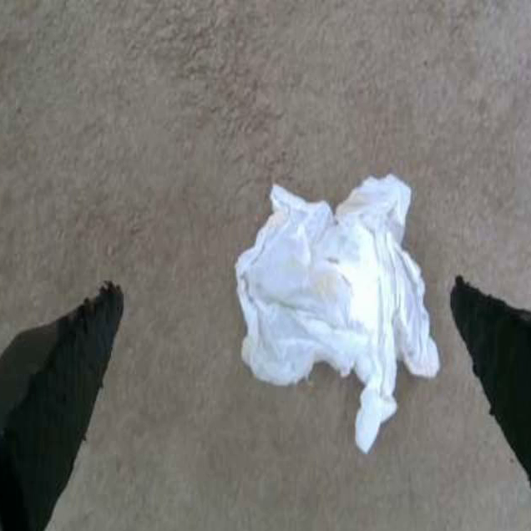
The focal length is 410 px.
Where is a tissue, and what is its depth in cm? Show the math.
Position in the image: (336, 292)
Endpoints: (245, 325), (426, 309)
Size in pixels = sqrt((426 - 245)**2 + (325 - 309)**2) = 182 px
True size ~ 9.8 cm
Distance from the camera = focal length * true size / size in pixels = 410 * 9.8 / 182 = 22.1 cm
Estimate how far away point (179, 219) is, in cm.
25.1
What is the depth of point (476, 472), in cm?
21.5
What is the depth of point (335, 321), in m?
0.216
